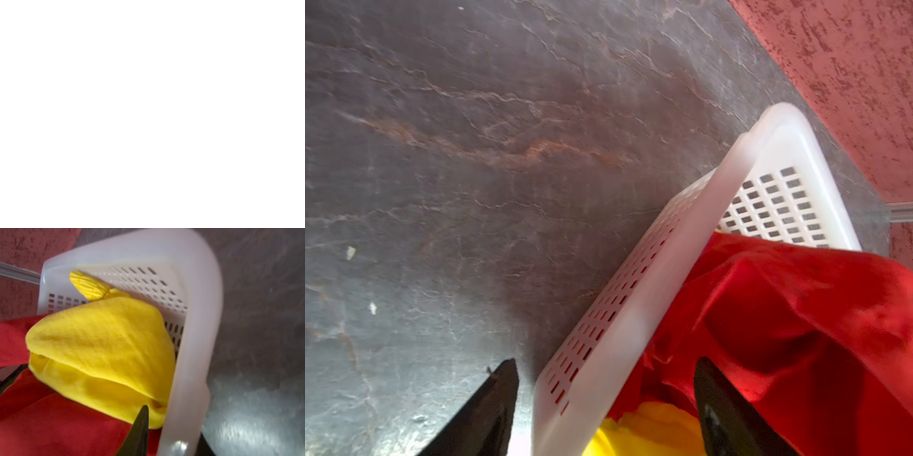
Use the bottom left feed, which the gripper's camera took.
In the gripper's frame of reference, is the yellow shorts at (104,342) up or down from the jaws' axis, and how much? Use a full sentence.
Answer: In the wrist camera image, the vertical offset of the yellow shorts at (104,342) from the gripper's pointing line is 0.028 metres up.
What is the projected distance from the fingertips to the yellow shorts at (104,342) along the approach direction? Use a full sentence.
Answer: The fingertips would come level with the yellow shorts at (104,342) after a forward move of 0.051 metres.
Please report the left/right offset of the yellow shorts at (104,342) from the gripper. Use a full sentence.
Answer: To line the gripper up with the yellow shorts at (104,342), it needs to move 0.056 metres left.
